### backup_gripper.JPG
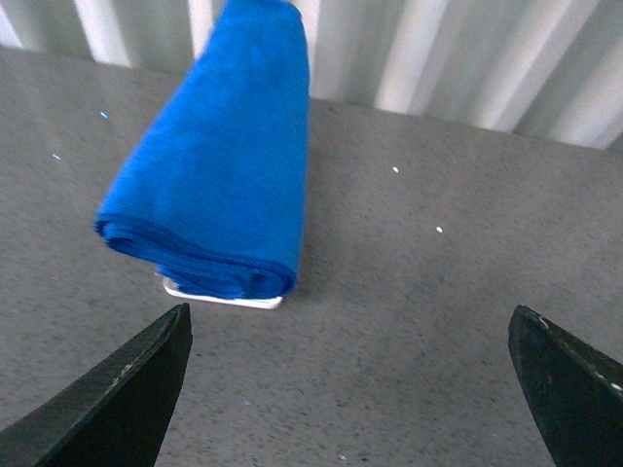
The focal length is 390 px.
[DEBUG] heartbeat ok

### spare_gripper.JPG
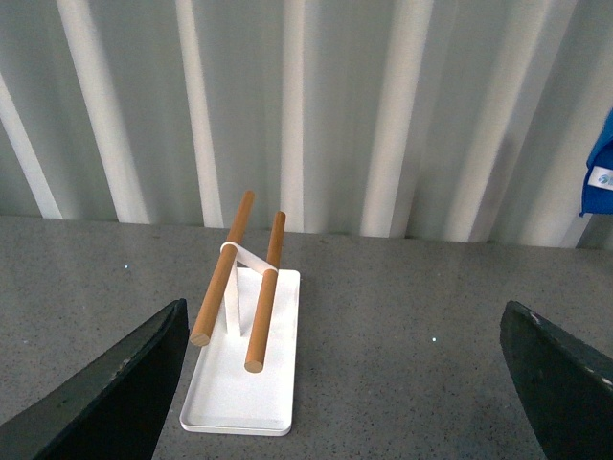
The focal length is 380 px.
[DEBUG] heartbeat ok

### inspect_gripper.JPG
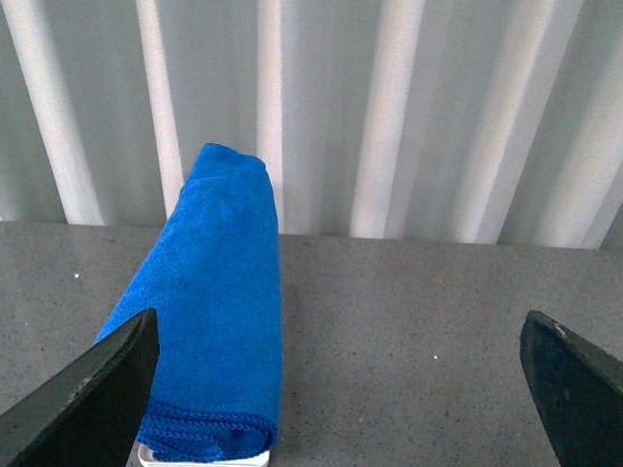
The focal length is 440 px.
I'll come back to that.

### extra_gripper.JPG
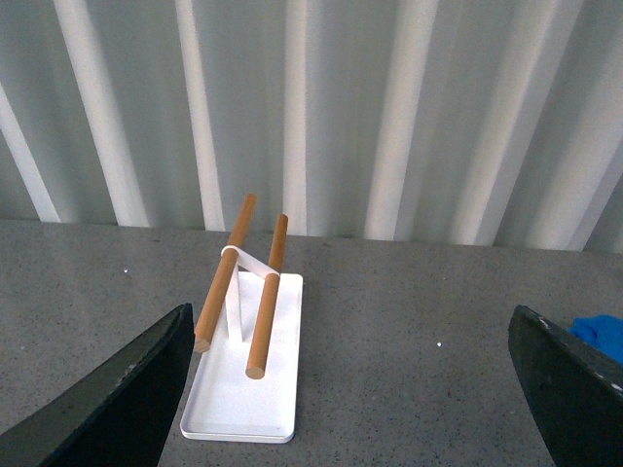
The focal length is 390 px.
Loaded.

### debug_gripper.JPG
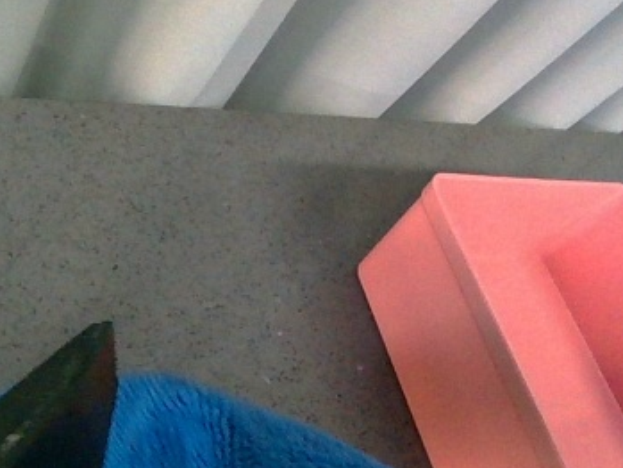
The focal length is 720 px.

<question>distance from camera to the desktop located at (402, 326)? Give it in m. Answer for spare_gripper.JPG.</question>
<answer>around 0.499 m</answer>
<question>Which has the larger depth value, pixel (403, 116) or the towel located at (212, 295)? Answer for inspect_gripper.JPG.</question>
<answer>pixel (403, 116)</answer>
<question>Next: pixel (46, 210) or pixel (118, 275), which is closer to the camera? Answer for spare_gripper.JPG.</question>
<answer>pixel (118, 275)</answer>
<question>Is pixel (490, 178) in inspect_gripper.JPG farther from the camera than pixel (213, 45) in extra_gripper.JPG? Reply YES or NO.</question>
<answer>YES</answer>
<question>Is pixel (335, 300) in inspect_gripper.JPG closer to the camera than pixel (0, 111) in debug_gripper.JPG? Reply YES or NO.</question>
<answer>NO</answer>
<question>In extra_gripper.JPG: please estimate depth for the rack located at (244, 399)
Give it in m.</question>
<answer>around 0.402 m</answer>
